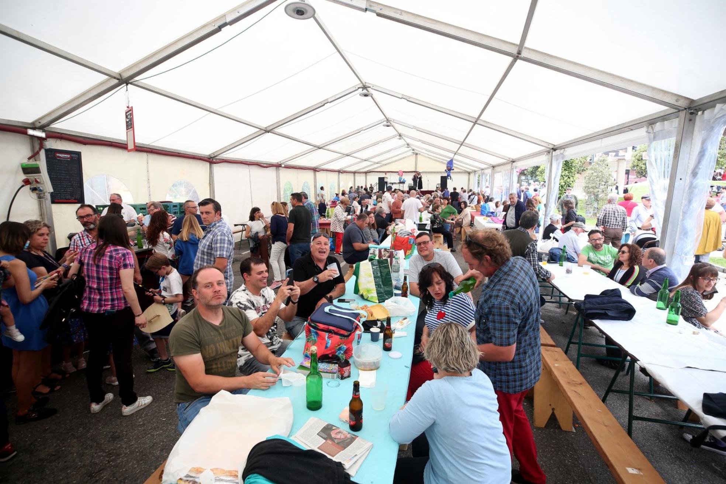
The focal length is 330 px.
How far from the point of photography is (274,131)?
27.5 feet

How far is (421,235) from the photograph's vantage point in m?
3.51

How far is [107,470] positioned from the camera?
225 cm

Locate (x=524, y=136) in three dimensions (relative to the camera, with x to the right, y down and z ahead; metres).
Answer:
(3.76, -2.46, 7.62)

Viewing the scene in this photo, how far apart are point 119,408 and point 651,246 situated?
663cm

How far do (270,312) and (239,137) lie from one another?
6.90 m

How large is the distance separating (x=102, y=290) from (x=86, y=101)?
3.35 meters

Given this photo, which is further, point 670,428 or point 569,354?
point 569,354

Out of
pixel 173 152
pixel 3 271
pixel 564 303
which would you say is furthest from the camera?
pixel 173 152

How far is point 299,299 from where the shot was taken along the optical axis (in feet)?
10.2

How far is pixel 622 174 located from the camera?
818 inches

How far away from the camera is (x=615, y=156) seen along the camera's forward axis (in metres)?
30.9

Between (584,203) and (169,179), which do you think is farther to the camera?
(584,203)

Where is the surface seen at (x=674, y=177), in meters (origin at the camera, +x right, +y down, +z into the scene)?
(3.88, -0.80, 4.08)

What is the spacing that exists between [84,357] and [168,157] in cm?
490

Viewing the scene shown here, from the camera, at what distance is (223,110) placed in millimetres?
6254

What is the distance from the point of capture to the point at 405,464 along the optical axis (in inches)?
69.4

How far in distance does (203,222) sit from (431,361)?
2700mm

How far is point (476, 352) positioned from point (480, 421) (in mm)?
280

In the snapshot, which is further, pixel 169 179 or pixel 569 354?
pixel 169 179

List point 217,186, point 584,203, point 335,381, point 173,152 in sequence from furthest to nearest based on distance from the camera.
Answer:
point 584,203, point 217,186, point 173,152, point 335,381

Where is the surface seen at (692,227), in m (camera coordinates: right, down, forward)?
(3.99, -0.18, 3.96)

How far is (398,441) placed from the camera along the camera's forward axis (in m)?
1.49
